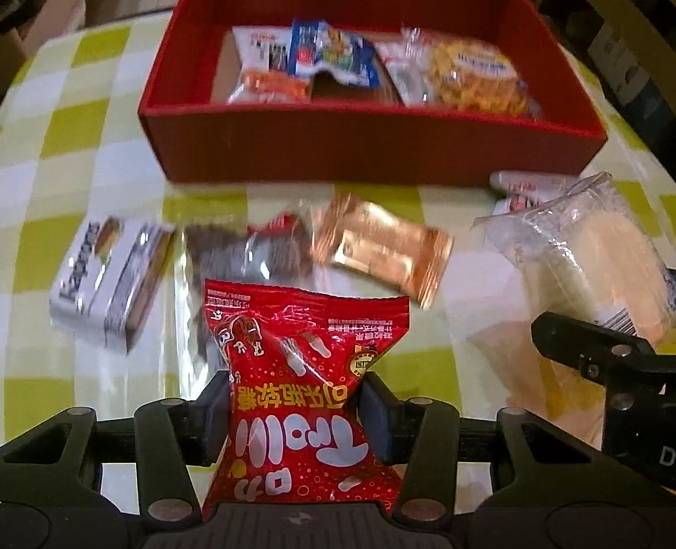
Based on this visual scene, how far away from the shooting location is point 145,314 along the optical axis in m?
0.23

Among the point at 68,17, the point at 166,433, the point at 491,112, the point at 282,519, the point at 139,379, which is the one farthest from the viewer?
the point at 68,17

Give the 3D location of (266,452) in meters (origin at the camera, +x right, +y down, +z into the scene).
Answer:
(-0.022, 0.055, 0.124)

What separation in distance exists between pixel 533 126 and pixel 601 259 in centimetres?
11.6

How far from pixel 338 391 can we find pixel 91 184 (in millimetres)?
234

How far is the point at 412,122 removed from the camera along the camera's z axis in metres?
0.22

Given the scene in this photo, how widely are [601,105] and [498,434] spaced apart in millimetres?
458

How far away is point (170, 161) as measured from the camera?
24.1cm

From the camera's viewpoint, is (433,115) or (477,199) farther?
(477,199)

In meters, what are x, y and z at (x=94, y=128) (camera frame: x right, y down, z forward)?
(-0.184, -0.115, 0.279)

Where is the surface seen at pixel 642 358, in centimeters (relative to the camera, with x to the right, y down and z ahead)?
(8.9, 2.3, 10.0)

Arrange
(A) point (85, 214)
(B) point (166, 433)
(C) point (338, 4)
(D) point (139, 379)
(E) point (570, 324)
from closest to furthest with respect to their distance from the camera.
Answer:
1. (B) point (166, 433)
2. (E) point (570, 324)
3. (D) point (139, 379)
4. (A) point (85, 214)
5. (C) point (338, 4)

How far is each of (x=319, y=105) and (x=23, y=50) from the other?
0.50 meters

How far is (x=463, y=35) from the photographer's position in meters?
0.35

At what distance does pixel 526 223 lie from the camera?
5.77 inches

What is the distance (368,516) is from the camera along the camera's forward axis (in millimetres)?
58

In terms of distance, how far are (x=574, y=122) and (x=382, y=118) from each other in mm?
151

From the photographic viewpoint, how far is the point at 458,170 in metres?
0.26

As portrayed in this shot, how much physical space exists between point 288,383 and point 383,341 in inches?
1.42

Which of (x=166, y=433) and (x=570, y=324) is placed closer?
(x=166, y=433)

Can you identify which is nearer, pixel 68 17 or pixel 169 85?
pixel 169 85

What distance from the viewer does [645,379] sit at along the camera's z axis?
0.10 meters

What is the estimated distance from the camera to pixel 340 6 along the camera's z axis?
1.057 ft
